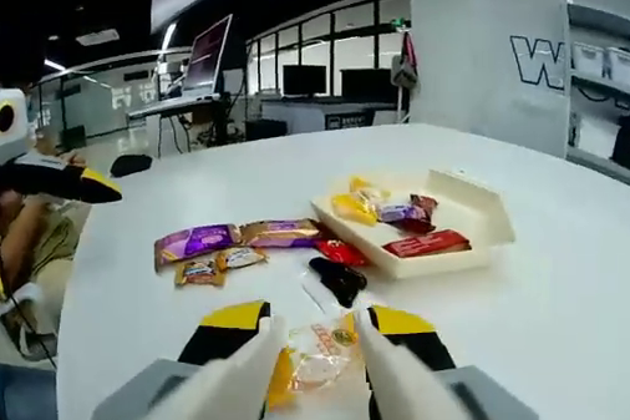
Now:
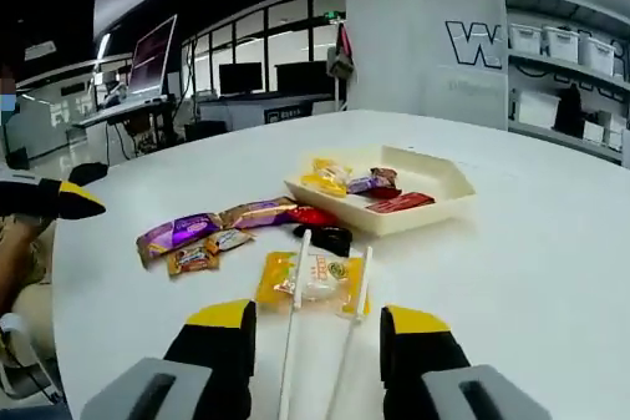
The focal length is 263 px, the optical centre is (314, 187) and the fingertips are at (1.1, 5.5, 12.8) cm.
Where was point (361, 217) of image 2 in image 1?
[380, 257]
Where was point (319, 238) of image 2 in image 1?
[328, 278]
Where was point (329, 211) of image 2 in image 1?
[349, 242]
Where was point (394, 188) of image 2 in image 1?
[428, 223]
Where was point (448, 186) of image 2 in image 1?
[489, 225]
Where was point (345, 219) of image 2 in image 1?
[365, 255]
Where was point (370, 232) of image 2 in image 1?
[389, 273]
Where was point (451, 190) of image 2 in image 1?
[490, 231]
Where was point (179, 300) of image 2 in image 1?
[178, 314]
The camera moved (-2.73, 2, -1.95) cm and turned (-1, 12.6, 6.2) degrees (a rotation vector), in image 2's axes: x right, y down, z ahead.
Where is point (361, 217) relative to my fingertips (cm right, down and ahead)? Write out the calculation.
In image 1: (380, 257)
Lens distortion: small
With the camera's turn undone = (380, 257) rotated by (1, -12.6, -6.2) degrees = (327, 246)
Parallax in x = 327 − 361 = -34 px
Pixels from centre = 327 − 314 = 13 px
Depth = (focal length × move right − pixels from centre × move ahead) / parallax = (263 × (-2.73) − 13 × (-1.95)) / (-34) = (-717.99 − (-25.35)) / (-34) = -692.64 / (-34) = 20.4 cm
Right of the camera = (x − centre x) × depth / focal length = (361 − 314) × 20.4 / 263 = 3.6 cm
Down from the camera = (y − centre y) × depth / focal length = (217 − 187) × 20.4 / 263 = 2.3 cm
From the fingertips = (right, down, depth) − fingertips = (3.6, 2.3, 20.4) − (1.1, 5.5, 12.8) = (2.5, -3.2, 7.6) cm
If I closed now, would that point be between the fingertips? no
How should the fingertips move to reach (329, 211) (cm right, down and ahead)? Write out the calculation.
In image 1: (349, 242)
Lens distortion: small
With the camera's turn undone = (349, 242) rotated by (1, -12.6, -6.2) degrees = (296, 236)
Parallax in x = 296 − 329 = -33 px
Pixels from centre = 296 − 314 = -18 px
Depth = (focal length × move right − pixels from centre × move ahead) / parallax = (263 × (-2.73) − (-18) × (-1.95)) / (-33) = (-717.99 − 35.1) / (-33) = -753.09 / (-33) = 22.8 cm
Right of the camera = (x − centre x) × depth / focal length = (329 − 314) × 22.8 / 263 = 1.3 cm
Down from the camera = (y − centre y) × depth / focal length = (211 − 187) × 22.8 / 263 = 2.1 cm
From the fingertips = (right, down, depth) − fingertips = (1.3, 2.1, 22.8) − (1.1, 5.5, 12.8) = (0.2, -3.4, 10.0) cm
If I closed now, would that point be between the fingertips? no
